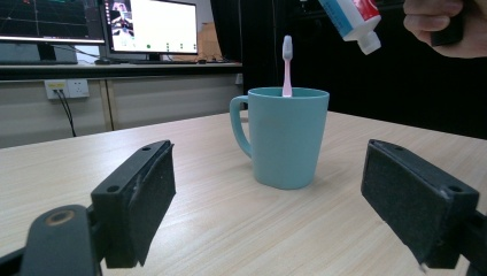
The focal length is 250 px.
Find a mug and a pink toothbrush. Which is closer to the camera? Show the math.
Mug: pixel (285, 136), depth ≈ 24.6 cm
Pink toothbrush: pixel (287, 64), depth ≈ 31.5 cm
Comparison: 24.6 < 31.5
Closer: mug
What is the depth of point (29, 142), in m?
1.132
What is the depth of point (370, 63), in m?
1.263
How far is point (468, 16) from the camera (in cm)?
22.8
